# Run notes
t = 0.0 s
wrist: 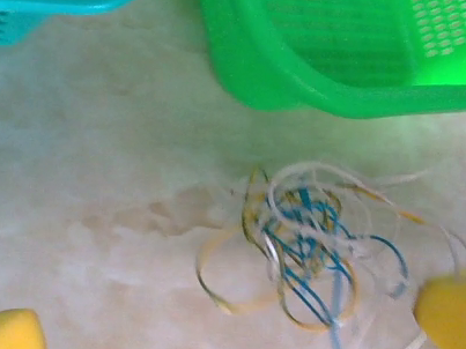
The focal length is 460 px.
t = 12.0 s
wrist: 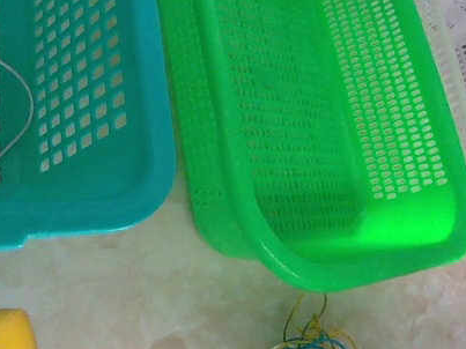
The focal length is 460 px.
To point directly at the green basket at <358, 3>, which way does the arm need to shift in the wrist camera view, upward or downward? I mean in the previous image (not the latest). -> Up, in the image.
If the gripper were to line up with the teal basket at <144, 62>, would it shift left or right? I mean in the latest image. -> The teal basket at <144, 62>? left.
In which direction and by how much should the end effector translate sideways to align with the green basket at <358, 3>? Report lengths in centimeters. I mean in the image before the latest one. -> Maybe 8.1 cm to the right.
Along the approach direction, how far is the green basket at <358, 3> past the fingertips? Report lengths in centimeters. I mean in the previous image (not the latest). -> Something like 32.8 cm.
